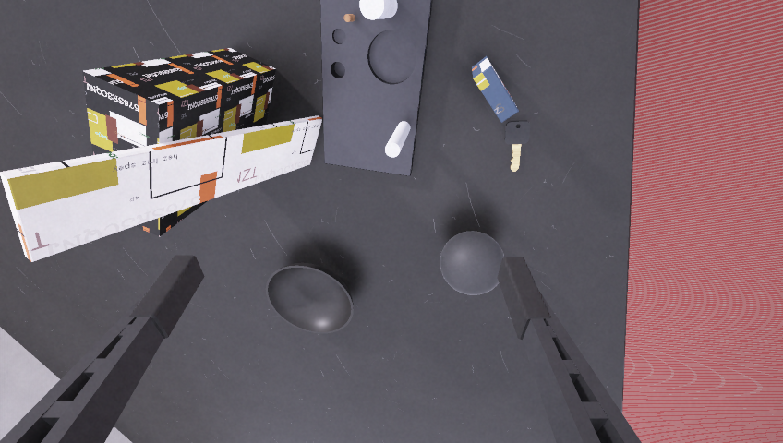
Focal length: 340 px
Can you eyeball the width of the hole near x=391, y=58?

About 0.04 meters

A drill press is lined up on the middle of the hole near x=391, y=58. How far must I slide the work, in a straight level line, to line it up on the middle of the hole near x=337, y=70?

About 0.05 meters

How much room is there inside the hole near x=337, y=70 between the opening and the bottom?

About 0.01 meters

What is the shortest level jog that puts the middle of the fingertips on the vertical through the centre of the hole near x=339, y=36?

About 0.09 meters

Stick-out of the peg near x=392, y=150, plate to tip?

About 0.06 meters

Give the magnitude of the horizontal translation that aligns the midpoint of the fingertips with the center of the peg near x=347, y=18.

About 0.09 meters

